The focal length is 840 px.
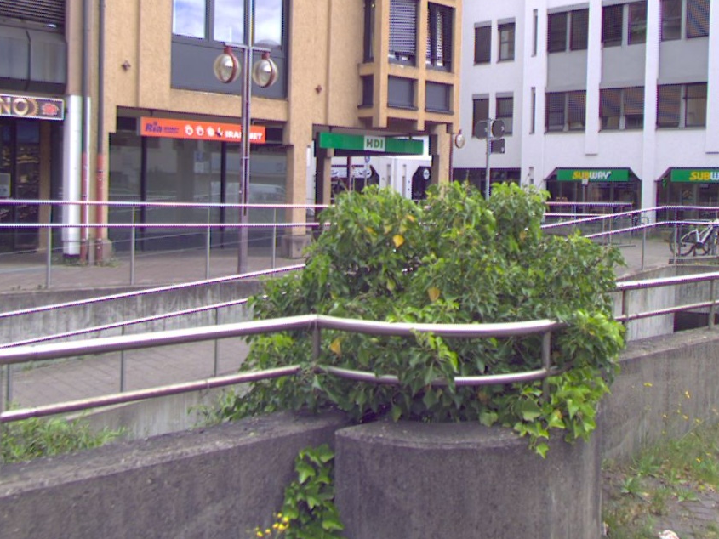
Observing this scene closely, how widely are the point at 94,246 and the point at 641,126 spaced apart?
24.8 metres

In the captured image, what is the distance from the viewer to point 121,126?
18442 millimetres

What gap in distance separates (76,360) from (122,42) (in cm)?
656

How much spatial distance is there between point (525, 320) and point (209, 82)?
7860mm

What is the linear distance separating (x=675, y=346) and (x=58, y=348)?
12.7 m

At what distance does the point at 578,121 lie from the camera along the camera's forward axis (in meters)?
36.0

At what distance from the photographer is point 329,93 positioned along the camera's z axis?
1918 centimetres

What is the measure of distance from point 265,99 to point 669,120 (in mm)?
20741

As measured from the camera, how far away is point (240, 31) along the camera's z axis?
17926 mm

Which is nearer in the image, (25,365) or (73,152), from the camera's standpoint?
(25,365)

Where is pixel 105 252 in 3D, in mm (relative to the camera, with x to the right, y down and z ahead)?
(-4784, -312, 15750)

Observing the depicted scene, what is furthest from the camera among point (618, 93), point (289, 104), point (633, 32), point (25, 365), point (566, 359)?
point (633, 32)

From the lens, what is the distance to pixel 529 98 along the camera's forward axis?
37.0 meters

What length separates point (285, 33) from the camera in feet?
60.3

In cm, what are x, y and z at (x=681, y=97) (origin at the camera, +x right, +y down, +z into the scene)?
(1245, -644, 3259)

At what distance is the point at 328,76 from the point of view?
755 inches

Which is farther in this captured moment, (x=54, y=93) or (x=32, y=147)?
(x=32, y=147)

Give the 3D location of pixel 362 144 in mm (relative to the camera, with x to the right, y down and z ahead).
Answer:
(68, -2918, 20155)

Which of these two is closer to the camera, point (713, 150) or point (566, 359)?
point (566, 359)

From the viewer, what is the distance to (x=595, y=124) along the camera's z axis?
3500cm

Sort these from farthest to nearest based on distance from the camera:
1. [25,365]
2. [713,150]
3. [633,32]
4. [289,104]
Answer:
[633,32] > [713,150] > [289,104] > [25,365]

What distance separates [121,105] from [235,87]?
2.50 m

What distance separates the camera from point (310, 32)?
18.7m
